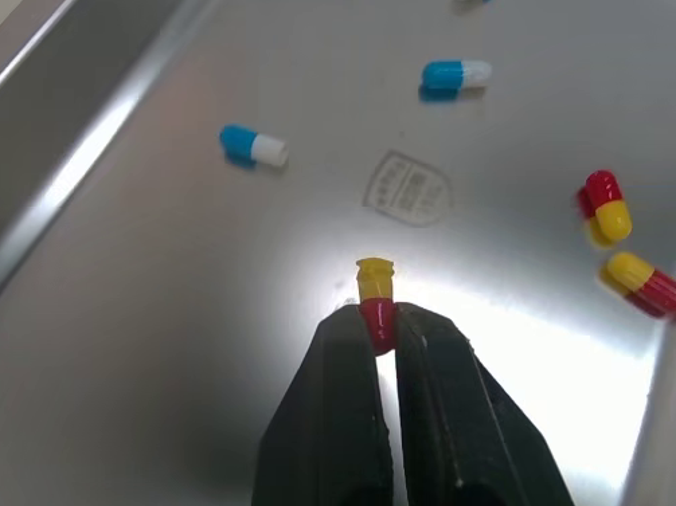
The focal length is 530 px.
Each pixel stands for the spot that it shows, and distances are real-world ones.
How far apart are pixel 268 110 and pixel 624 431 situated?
129 mm

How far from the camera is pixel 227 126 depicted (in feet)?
0.491

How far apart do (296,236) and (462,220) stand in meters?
0.046

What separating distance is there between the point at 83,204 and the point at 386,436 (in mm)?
121

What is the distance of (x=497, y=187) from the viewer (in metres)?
0.151

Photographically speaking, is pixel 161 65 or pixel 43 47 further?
pixel 161 65

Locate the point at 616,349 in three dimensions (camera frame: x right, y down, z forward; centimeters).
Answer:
(6.8, 2.4, 12.8)

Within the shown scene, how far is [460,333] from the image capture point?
8.1 cm

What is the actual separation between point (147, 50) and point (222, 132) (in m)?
0.044

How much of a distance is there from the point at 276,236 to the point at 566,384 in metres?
0.083

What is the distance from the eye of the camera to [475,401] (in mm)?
67

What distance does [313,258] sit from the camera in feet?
0.466

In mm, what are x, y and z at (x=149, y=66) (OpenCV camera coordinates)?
(-59, -59, 167)

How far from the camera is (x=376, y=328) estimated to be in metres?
0.104

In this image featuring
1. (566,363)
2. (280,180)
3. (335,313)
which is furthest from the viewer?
(280,180)

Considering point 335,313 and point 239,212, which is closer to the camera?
point 335,313

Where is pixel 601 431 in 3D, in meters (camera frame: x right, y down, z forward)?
(0.061, 0.041, 0.120)

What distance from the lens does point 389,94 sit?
16.5 cm

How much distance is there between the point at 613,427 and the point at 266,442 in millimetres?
91

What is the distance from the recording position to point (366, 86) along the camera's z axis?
0.547 ft

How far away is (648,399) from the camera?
123 mm

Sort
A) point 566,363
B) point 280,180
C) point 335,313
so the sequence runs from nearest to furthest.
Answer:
1. point 335,313
2. point 566,363
3. point 280,180
